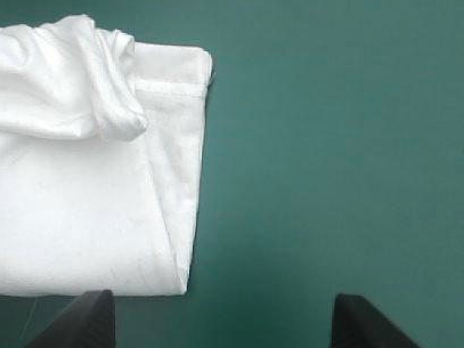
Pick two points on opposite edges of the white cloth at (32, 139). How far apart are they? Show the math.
Actual size: about 12.9 cm
Edges: (32, 27), (32, 294)
Apparent size = 294 - 27 = 267 px
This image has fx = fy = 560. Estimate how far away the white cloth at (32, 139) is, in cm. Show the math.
Depth = focal length * actual size / apparent size = 560 * 12.9 / 267 = 27.1 cm
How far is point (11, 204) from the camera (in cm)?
27.2
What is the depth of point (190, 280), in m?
0.264
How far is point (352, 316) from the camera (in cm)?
10.6
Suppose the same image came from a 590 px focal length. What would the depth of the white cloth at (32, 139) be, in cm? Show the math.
Depth = focal length * actual size / apparent size = 590 * 12.9 / 267 = 28.5 cm
